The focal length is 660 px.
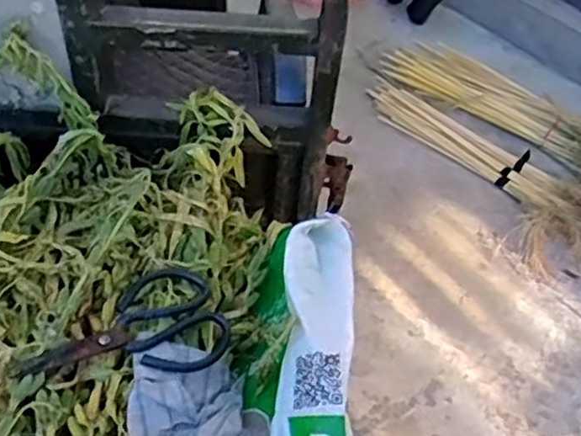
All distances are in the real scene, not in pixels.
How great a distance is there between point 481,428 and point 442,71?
1.129 meters

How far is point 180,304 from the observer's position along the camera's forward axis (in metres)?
0.661

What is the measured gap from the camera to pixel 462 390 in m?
1.461

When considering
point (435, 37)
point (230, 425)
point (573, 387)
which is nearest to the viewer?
point (230, 425)

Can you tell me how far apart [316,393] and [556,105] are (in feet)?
5.494

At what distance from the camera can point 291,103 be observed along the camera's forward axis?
901 millimetres

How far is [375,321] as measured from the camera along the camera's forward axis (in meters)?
1.551

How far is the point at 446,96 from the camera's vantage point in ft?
6.571

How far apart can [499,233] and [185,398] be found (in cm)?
130.9

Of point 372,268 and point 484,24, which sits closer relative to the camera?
point 372,268

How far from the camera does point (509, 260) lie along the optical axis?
5.526 ft

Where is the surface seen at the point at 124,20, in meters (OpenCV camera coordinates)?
(-0.193, -0.230, 0.760)

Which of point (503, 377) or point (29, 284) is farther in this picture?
point (503, 377)

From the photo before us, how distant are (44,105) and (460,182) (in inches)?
49.75

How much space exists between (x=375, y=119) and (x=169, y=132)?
1.167m

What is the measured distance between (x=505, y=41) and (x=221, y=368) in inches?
71.56

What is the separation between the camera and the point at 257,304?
2.406 feet

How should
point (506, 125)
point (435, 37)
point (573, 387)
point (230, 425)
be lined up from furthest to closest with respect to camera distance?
1. point (435, 37)
2. point (506, 125)
3. point (573, 387)
4. point (230, 425)

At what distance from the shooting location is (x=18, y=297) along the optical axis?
2.179 feet

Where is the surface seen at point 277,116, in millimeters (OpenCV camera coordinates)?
(-18, -134, 869)

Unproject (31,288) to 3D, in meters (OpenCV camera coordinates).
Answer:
(-0.265, 0.072, 0.662)

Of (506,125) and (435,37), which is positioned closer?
(506,125)

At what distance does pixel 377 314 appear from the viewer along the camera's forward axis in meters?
1.560
